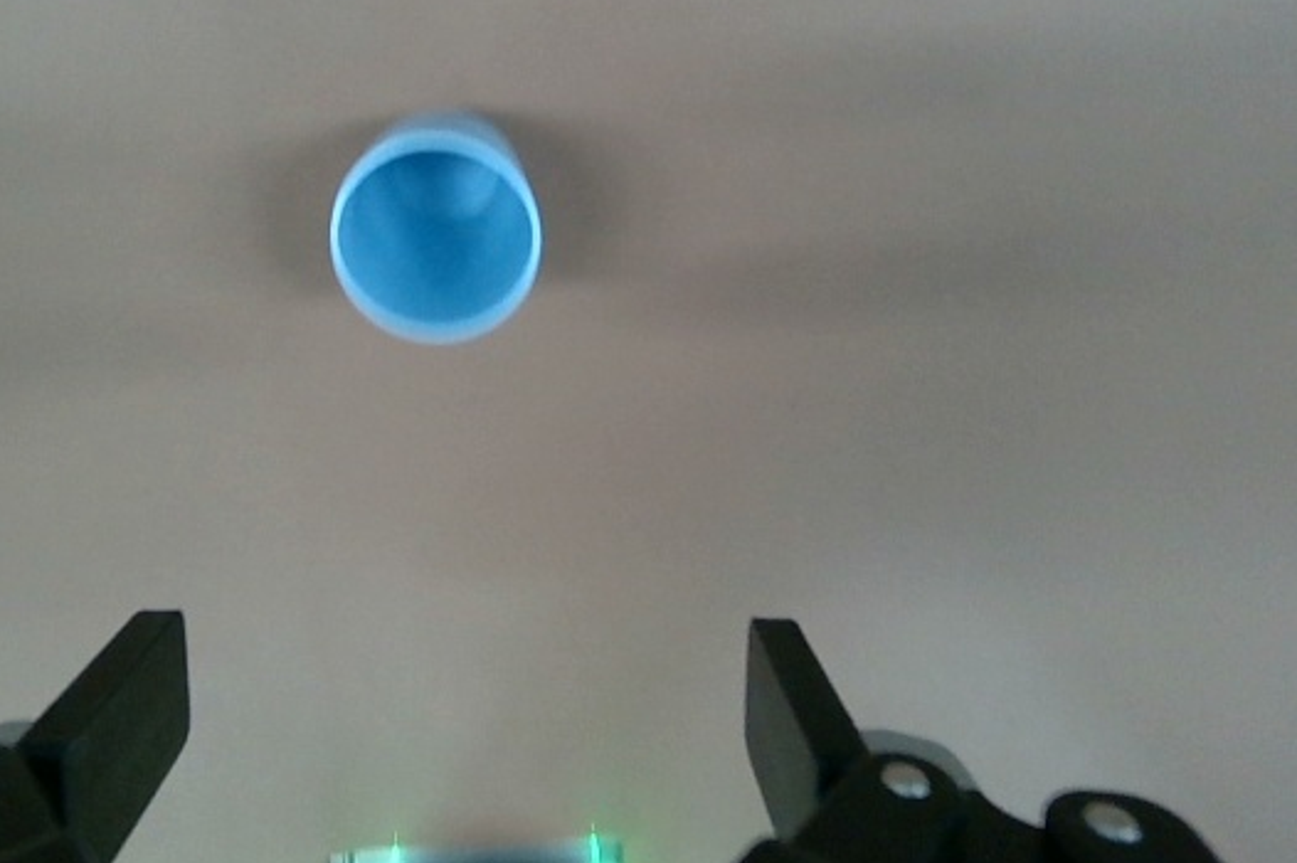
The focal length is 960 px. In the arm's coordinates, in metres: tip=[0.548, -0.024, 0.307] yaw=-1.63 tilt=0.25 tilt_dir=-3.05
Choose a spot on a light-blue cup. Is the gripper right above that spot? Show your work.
Light-blue cup: at (437, 230)
Where the gripper would land: (483, 184)
Offset right in the picture: about -0.022 m
Offset up in the picture: about -0.019 m
Picture right, in the arm's axes = (cos(yaw), sin(yaw)) = (cos(-1.63), sin(-1.63)) = (-0.059, -0.998)
Picture up, in the arm's axes = (-sin(yaw), cos(yaw)) = (0.998, -0.059)
Move = offset right * picture right + offset up * picture up = -0.022 * (-0.059, -0.998) + (-0.019) * (0.998, -0.059) = (-0.018, 0.023) m
Target = tip + move = (0.548, -0.024) + (-0.018, 0.023) = (0.530, -0.001) m
Distance to move = sqrt((-0.018)^2 + 0.023^2) = 0.029 m
Lined up (within 0.02 m)? 0.029 >= 0.02, so no
